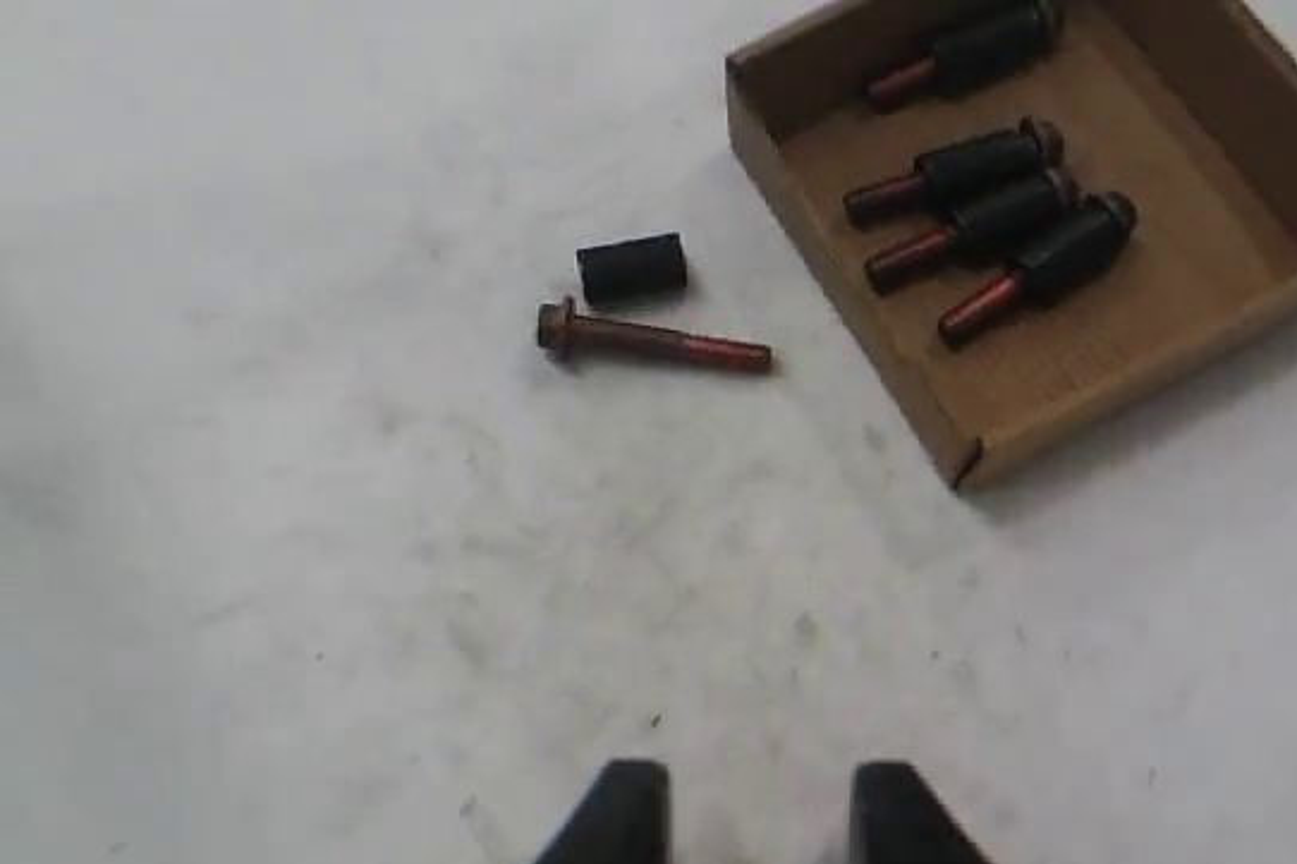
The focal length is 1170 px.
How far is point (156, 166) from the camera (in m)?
0.396
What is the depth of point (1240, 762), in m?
0.335
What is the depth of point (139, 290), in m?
0.380
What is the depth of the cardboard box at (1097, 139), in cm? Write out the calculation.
Actual span ≈ 16.2 cm
Endpoints: (824, 288), (1276, 43)
Span in the image = √((1276 − 824)² + (288 − 43)²) = 514 px
Distance = focal length × actual span / span in the image = 1170 × 16.2 / 514 = 36.9 cm
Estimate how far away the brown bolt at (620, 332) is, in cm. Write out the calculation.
Actual span ≈ 6.1 cm
Endpoints: (539, 327), (735, 340)
Span in the image = √((735 − 539)² + (340 − 327)²) = 196 px
Distance = focal length × actual span / span in the image = 1170 × 6.1 / 196 = 36.4 cm
